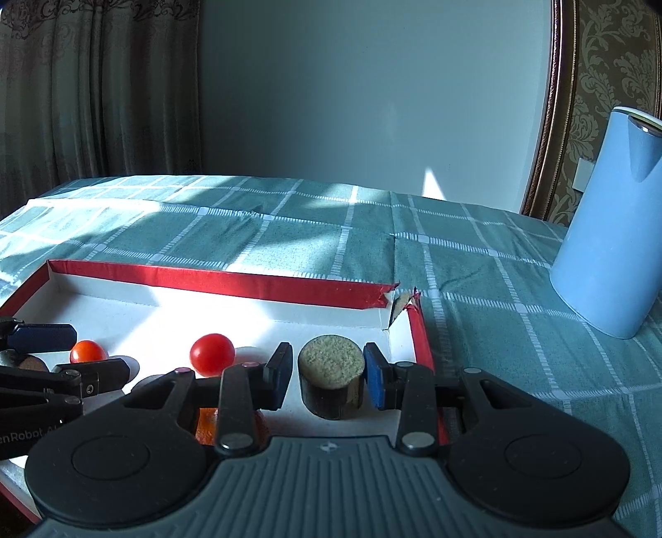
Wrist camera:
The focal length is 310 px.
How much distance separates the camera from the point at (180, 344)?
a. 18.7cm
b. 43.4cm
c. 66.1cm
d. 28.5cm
a
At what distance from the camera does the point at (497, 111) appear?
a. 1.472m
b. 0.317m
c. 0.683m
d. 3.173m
c
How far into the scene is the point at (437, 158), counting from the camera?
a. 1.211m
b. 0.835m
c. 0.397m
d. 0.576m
b
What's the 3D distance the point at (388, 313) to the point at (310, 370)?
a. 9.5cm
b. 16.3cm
a
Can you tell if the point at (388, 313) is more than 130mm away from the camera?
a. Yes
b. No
a
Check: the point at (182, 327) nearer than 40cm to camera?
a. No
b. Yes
b
